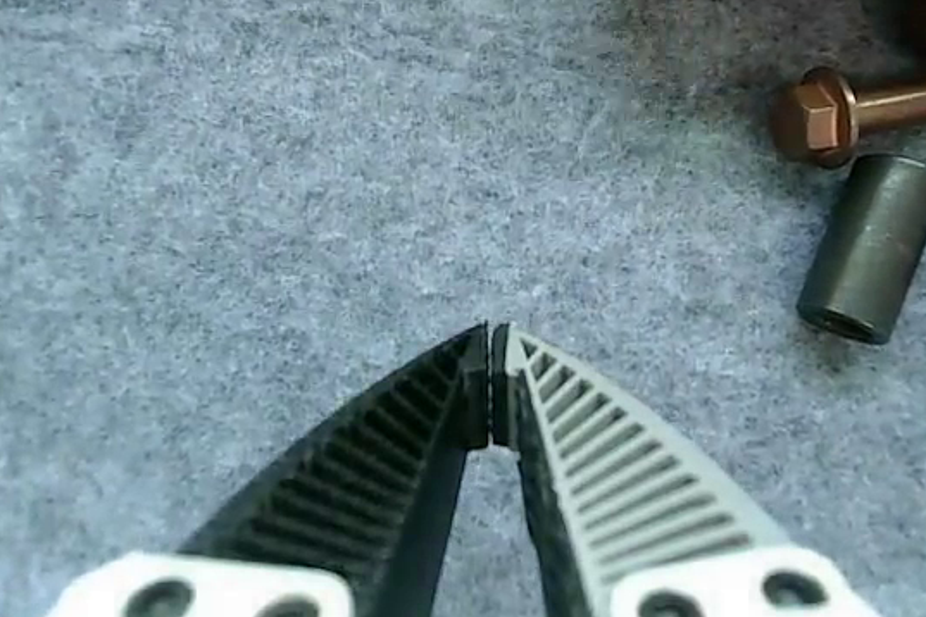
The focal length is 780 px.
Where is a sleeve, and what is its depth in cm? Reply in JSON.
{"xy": [871, 247], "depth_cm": 14.0}
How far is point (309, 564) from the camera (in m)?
0.080
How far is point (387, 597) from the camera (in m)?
0.079
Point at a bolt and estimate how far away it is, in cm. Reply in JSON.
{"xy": [916, 99], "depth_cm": 15.0}
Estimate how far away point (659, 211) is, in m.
0.153
